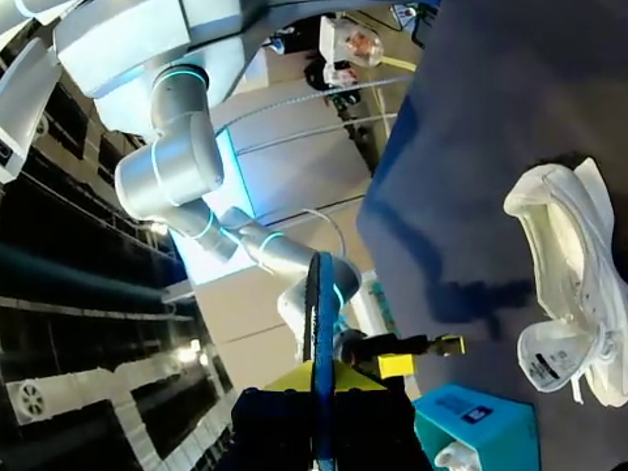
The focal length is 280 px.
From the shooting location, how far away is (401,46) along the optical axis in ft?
4.727

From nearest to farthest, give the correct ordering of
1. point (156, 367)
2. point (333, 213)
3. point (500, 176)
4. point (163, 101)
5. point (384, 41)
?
point (500, 176)
point (163, 101)
point (384, 41)
point (333, 213)
point (156, 367)

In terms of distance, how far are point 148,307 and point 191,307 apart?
52.38 inches

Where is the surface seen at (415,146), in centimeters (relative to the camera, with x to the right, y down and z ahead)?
(20.7, -18.6, 52.3)

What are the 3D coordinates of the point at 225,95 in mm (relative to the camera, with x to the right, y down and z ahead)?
(-216, -341, 585)

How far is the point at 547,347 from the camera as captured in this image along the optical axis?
0.541 ft

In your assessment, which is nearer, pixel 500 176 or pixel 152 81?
pixel 500 176

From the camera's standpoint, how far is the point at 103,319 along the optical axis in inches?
151.28

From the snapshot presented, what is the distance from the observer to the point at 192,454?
421.8 centimetres

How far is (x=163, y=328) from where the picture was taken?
17.752 feet

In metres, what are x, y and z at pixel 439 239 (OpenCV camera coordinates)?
(0.265, 0.005, 0.543)

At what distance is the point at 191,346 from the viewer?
5935mm

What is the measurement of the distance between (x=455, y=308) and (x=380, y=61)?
190.5 centimetres

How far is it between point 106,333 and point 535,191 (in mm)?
5679

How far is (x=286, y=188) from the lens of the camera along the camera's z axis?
234.6cm

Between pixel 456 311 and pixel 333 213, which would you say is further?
pixel 333 213

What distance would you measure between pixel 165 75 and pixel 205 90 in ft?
0.327

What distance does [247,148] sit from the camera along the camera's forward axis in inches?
93.21

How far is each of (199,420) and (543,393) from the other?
23.089 ft

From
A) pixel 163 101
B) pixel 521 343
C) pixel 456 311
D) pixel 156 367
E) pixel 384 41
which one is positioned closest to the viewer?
pixel 521 343

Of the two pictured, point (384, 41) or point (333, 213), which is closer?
point (384, 41)

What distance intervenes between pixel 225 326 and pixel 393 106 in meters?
2.164

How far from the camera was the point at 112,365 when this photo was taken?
357.9cm
